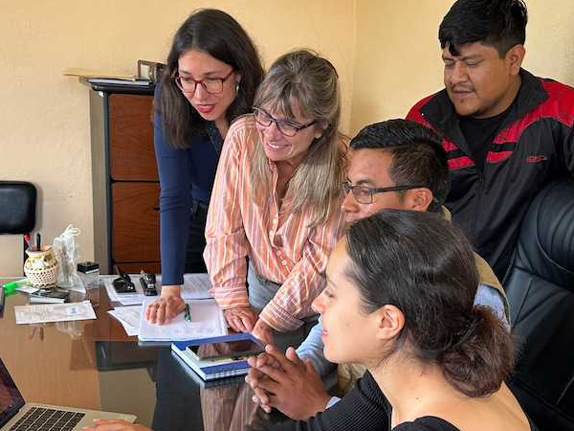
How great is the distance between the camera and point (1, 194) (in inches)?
123

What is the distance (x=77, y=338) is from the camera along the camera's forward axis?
65.7 inches

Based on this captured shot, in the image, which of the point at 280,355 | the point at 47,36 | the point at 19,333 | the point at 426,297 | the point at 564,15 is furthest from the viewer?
the point at 47,36

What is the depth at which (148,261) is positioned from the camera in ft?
10.1

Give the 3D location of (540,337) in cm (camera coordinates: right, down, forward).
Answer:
(58, 28, 154)

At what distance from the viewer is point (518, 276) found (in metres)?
1.70

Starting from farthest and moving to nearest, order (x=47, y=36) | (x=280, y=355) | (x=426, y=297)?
(x=47, y=36) → (x=280, y=355) → (x=426, y=297)

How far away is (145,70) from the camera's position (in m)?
3.17

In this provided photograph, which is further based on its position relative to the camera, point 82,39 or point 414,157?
point 82,39

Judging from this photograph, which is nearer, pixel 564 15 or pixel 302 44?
pixel 564 15

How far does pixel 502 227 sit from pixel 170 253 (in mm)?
937

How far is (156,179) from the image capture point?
301 centimetres

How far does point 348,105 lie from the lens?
11.9 ft

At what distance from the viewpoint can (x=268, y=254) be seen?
1.83 metres

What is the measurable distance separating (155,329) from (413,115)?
107 centimetres

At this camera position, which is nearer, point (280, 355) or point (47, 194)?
point (280, 355)

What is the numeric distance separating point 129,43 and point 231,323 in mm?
1943

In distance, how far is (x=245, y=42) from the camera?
195 centimetres

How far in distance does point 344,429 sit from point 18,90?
8.52 feet

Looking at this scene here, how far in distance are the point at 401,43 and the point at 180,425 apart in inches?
87.8

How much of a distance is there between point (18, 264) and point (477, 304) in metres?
2.80

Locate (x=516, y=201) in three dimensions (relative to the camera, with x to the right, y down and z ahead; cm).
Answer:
(62, -4, 184)

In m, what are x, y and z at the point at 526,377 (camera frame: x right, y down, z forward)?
(0.56, 0.38, 1.57)
